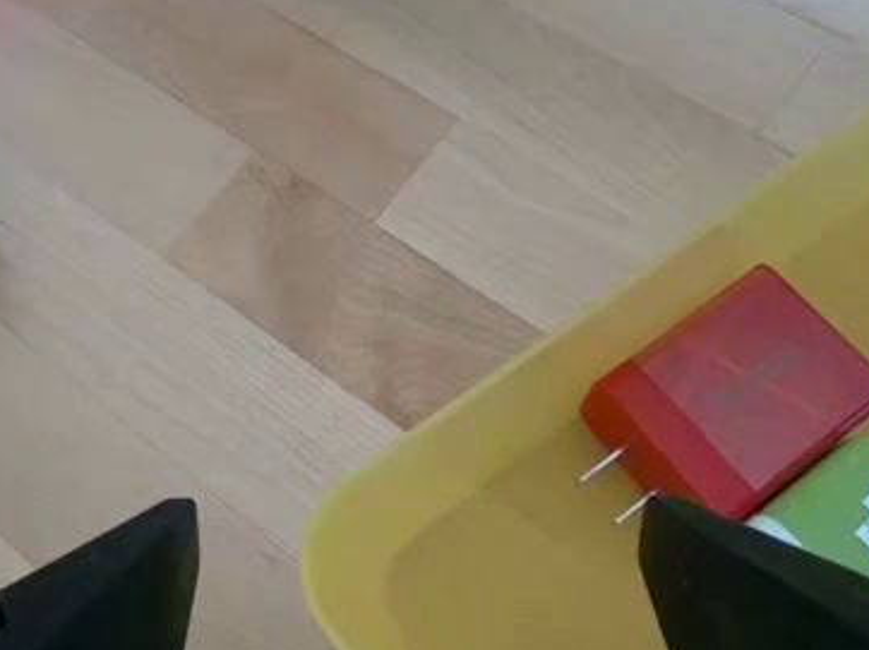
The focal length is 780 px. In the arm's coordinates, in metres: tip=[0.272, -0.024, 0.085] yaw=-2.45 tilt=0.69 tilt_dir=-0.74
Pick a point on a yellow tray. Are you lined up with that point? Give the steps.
Yellow tray: pixel (409, 569)
Going straight down, the gripper lands at: (445, 598)
Offset right in the picture ≈ -0.009 m
Offset up in the picture ≈ 0.008 m
Picture right, in the arm's axes = (cos(yaw), sin(yaw)) = (cos(-2.45), sin(-2.45)) = (-0.770, -0.638)
Picture up, in the arm's axes = (-sin(yaw), cos(yaw)) = (0.638, -0.770)
Move = offset right × picture right + offset up × picture up = -0.009 × (-0.770, -0.638) + 0.008 × (0.638, -0.770) = (0.012, 0.000) m
Target = tip + move = (0.272, -0.024) + (0.012, 0.000) = (0.284, -0.024) m
Distance to move = √(0.012² + 0.000²) = 0.012 m
Lined up (within 0.02 m)? 0.012 < 0.02, so yes
